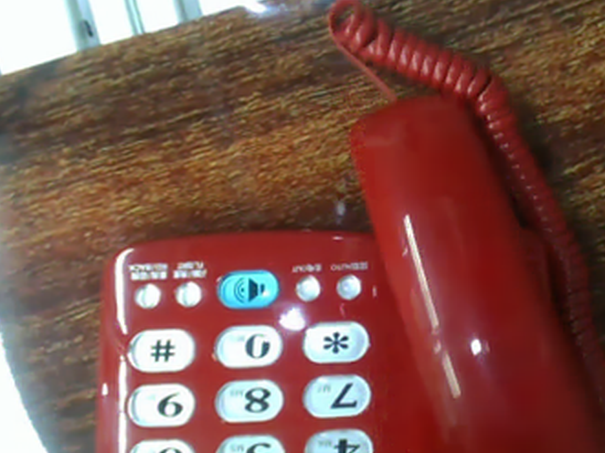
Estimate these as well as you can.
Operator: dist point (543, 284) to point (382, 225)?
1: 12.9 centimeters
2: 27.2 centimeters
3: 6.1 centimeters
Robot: 3
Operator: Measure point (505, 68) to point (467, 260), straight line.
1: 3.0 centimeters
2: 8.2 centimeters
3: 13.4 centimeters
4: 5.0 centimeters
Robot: 2
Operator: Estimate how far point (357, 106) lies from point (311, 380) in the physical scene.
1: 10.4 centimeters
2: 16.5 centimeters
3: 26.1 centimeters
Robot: 1
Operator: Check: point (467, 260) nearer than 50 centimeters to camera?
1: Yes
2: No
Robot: 1
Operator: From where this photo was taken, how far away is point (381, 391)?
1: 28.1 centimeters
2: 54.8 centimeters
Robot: 1
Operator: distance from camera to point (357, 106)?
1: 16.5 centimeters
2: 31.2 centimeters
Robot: 2
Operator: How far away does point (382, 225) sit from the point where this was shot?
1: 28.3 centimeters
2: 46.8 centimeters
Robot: 1
